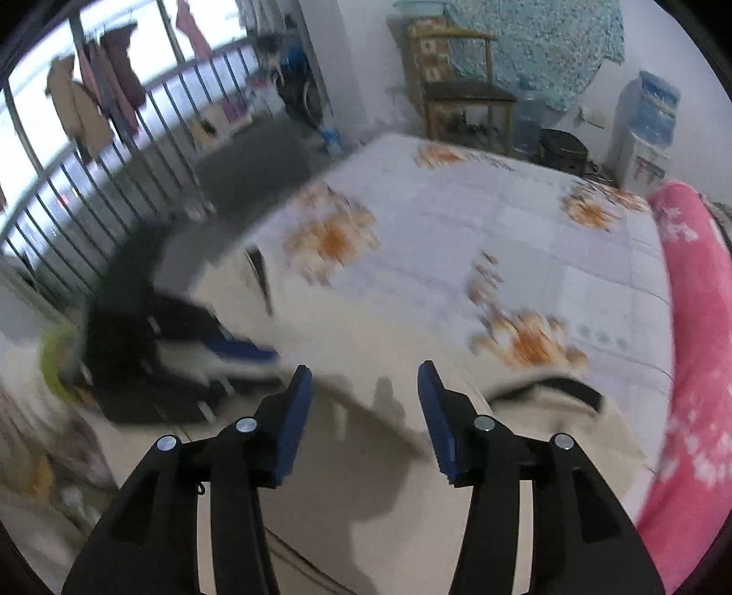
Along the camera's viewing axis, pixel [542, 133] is 103.5 cm out.
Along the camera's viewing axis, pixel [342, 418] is 20.7 cm out.
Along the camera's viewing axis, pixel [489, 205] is 34.2 cm out.
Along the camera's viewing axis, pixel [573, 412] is 15.8 cm out.
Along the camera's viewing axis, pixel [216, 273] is 33.5 cm out.
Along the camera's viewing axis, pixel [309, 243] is 36.0 cm out.
